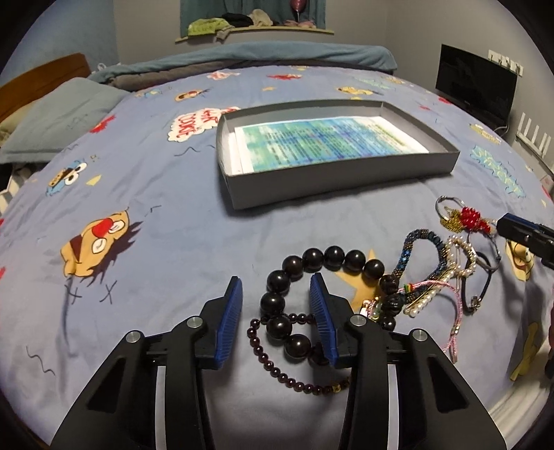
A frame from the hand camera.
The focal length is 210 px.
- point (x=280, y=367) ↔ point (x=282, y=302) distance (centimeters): 4.0
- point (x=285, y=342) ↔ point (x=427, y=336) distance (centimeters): 7.6
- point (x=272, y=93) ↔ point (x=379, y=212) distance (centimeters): 43.9
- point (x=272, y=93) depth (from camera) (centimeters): 45.6
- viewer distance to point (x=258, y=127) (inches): 12.0
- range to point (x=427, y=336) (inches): 2.4
